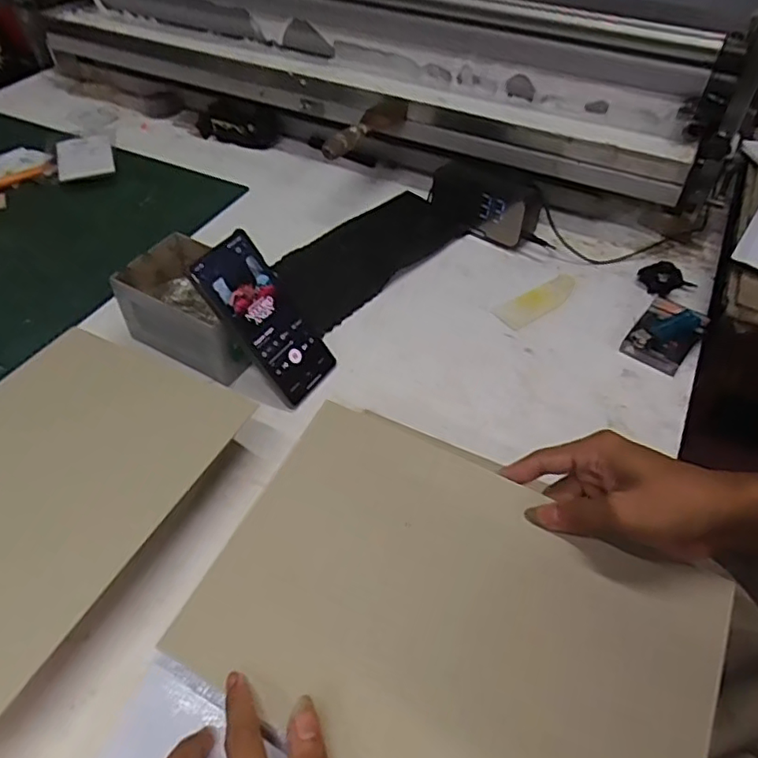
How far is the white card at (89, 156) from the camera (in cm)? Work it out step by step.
Edges: (56, 162), (113, 154)
True size across the line of sight ≈ 8.7 cm
Size in the image = √((113 − 56)² + (162 − 154)²) = 58 px
Focal length ≈ 590 px
Depth = focal length × true size ÷ size in the image = 590 × 8.7 ÷ 58 = 88.5 cm
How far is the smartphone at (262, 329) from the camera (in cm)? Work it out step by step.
Edges: (212, 248), (318, 386)
True size across the line of sight ≈ 16.8 cm
Size in the image = √((318 − 212)² + (386 − 248)²) = 174 px
Depth = focal length × true size ÷ size in the image = 590 × 16.8 ÷ 174 = 57.0 cm
